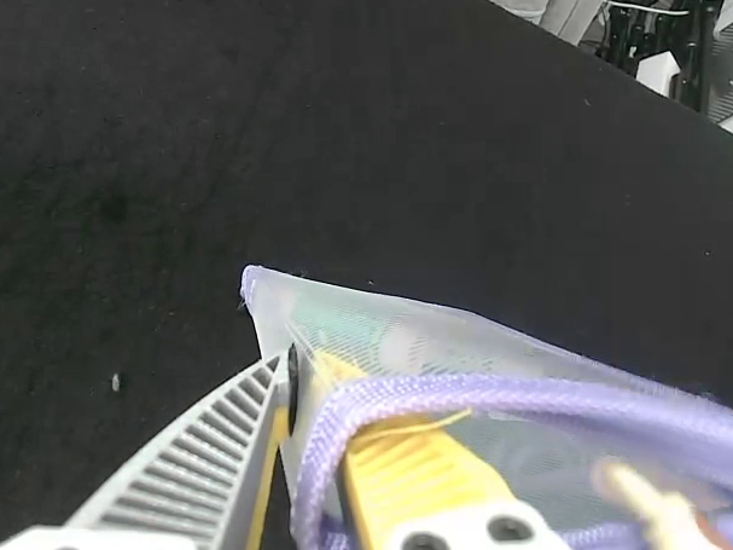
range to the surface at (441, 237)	0.329 meters
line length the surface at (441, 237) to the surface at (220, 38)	0.176 meters
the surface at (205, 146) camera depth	0.306 meters
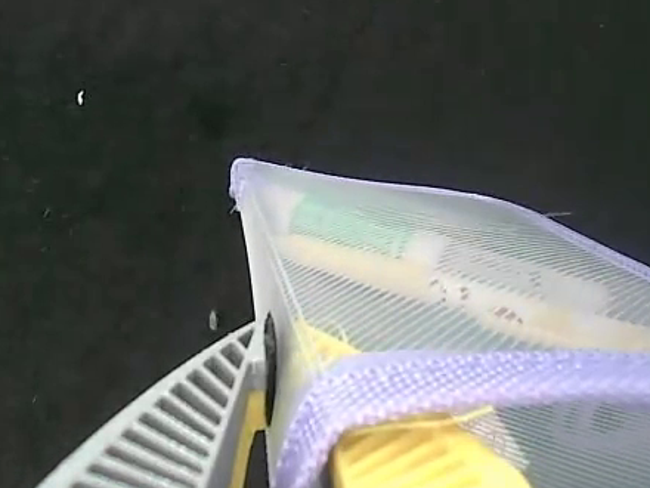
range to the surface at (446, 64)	0.319 meters
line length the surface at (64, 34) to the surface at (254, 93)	0.087 meters
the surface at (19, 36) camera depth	0.297 meters
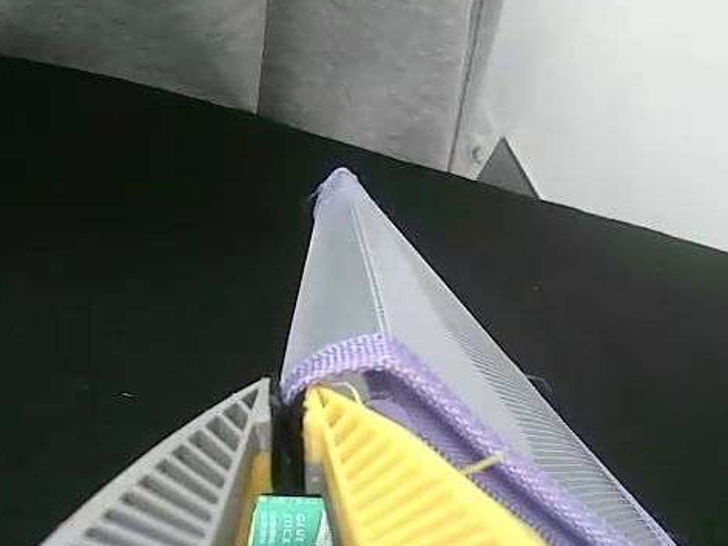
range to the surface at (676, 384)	0.406 meters
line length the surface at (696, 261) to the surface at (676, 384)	0.170 meters
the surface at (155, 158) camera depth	0.395 meters
